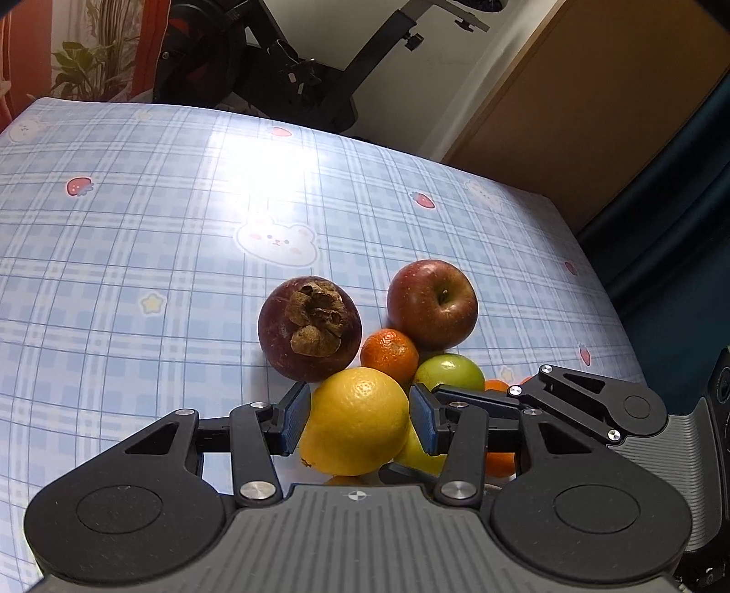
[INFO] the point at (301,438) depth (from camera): 157 millimeters
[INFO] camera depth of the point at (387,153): 398 millimeters
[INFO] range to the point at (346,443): 145 millimeters
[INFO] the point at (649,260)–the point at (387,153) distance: 526 millimeters
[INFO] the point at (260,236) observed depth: 247 millimeters
